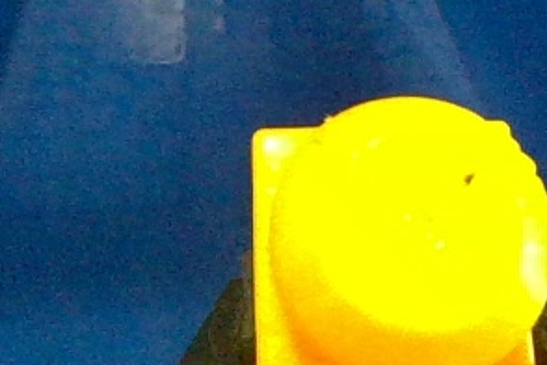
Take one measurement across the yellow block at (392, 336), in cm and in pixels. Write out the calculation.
Actual size ≈ 2.8 cm
Opposite edges: (256, 342), (533, 331)
Apparent size = √((533 - 256)² + (342 - 331)²) = 277 px
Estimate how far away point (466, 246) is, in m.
0.067
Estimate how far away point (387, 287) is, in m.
0.066
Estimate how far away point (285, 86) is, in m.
0.494
